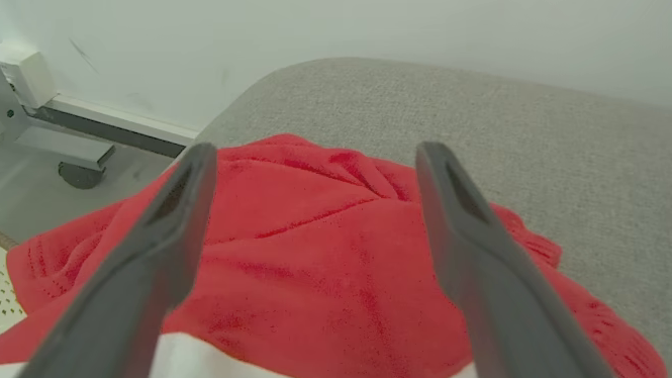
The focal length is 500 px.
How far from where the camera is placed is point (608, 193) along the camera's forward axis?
26.6 cm

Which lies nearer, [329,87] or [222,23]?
[329,87]

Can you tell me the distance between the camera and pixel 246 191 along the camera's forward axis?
0.779 feet

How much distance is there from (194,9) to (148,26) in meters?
0.084

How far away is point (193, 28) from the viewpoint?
57.6 cm

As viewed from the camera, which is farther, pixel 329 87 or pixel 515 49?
pixel 515 49

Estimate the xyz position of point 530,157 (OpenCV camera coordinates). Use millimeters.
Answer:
(115, -19, 298)

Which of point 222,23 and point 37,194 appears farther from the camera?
point 37,194

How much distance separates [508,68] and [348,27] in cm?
16.5

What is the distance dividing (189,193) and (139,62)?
0.623 meters

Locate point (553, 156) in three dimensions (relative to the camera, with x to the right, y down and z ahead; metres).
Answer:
(0.128, -0.020, 0.297)

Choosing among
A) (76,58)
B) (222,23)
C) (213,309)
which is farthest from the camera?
(76,58)

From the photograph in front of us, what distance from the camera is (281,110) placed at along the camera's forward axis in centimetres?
36.3

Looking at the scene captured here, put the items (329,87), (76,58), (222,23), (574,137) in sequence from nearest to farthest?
(574,137), (329,87), (222,23), (76,58)

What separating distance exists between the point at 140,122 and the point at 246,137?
1.488 feet

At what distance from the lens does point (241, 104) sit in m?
0.378

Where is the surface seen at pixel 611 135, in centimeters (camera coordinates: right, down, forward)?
(16.8, -3.3, 30.5)

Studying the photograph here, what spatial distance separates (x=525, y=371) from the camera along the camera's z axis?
2.76 inches

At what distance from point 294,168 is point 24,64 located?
0.658 m

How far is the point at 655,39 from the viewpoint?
0.410 meters

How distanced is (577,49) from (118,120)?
0.622 meters

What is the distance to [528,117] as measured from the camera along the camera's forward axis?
1.064 feet

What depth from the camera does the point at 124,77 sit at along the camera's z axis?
0.671m
